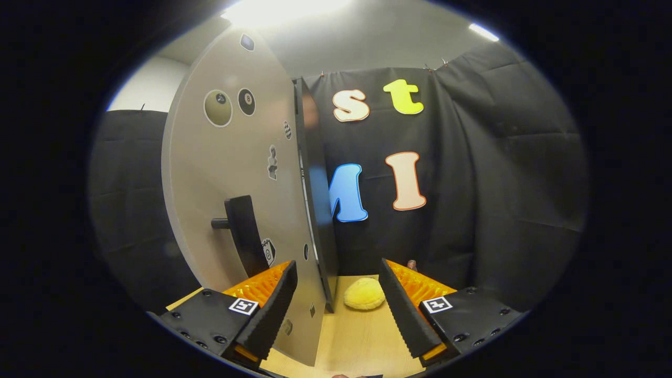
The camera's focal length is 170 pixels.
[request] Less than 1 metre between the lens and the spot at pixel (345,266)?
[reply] Yes
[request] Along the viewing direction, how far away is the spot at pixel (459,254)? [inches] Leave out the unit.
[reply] 28.0
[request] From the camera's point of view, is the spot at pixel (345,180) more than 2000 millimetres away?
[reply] No
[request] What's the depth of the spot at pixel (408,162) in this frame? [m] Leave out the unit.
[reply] 0.784
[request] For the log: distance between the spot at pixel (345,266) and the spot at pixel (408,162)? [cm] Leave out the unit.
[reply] 71.7
